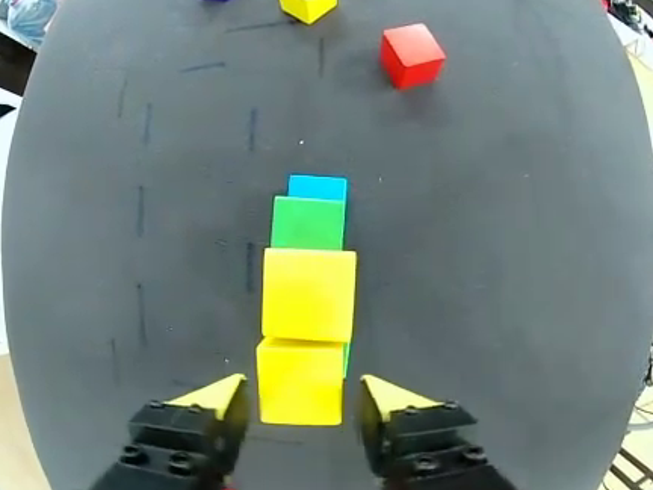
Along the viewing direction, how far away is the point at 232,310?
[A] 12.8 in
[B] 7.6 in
[B] 7.6 in

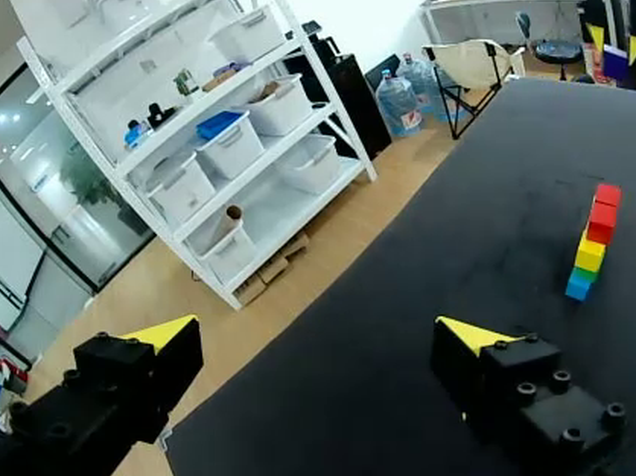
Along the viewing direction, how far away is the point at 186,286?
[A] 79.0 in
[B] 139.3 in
[A] 79.0 in

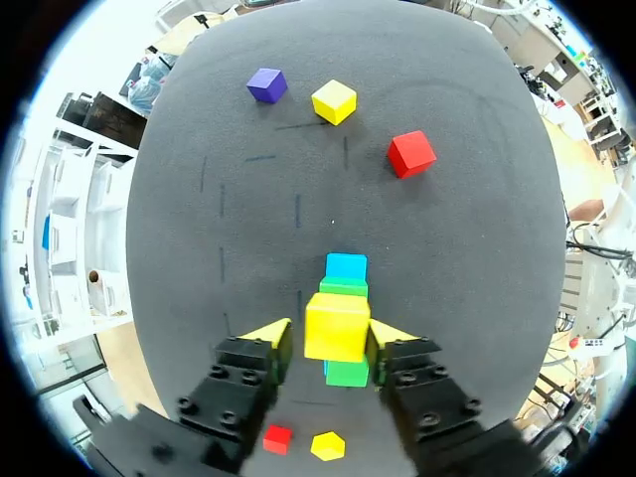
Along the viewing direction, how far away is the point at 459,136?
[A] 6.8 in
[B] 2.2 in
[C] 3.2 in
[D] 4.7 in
[A] 6.8 in

